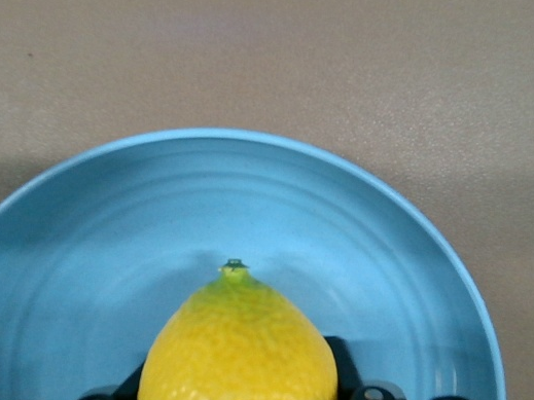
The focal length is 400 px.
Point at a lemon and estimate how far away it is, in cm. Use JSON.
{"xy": [240, 372], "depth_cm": 9.8}
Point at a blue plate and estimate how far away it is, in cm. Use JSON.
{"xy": [66, 282], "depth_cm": 13.4}
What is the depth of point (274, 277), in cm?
14.1
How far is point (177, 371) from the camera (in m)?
0.101
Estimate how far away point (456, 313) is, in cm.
13.3
